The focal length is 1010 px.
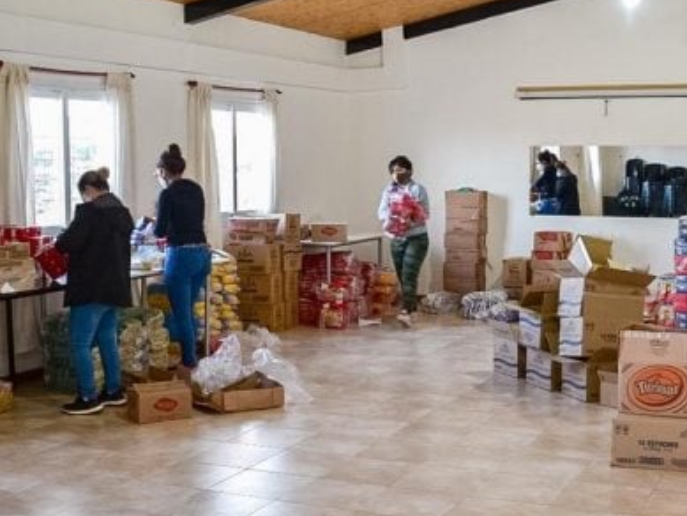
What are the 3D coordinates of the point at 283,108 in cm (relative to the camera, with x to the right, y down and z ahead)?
(-58, -146, 1000)

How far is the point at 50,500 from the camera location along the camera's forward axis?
183 inches

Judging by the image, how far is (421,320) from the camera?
31.7 ft

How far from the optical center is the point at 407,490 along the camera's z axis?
4.64 metres

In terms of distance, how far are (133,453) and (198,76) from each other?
14.1 feet

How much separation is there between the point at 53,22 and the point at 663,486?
5.31 meters

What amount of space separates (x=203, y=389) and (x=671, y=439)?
282 cm

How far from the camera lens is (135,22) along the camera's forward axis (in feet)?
26.8

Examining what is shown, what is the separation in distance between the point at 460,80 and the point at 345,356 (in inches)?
149

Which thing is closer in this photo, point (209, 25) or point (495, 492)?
point (495, 492)

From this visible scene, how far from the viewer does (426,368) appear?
7.43 meters

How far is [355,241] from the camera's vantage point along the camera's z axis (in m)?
9.83

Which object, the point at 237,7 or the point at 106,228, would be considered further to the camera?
the point at 237,7

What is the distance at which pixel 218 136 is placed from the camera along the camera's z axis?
370 inches

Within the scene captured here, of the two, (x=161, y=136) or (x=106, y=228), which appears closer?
(x=106, y=228)

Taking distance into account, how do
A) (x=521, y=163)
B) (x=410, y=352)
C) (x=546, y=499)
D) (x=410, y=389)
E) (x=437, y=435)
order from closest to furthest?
(x=546, y=499) → (x=437, y=435) → (x=410, y=389) → (x=410, y=352) → (x=521, y=163)

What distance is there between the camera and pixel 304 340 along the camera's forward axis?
28.7 ft

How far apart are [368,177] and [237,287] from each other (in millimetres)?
3083

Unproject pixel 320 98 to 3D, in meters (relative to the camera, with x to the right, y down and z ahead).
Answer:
(-0.23, -1.66, 10.57)

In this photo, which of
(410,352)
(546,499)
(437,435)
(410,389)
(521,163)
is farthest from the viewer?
(521,163)

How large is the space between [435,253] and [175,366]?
165 inches

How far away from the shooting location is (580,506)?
172 inches

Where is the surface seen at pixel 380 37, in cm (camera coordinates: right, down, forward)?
(40, -235, 1081)
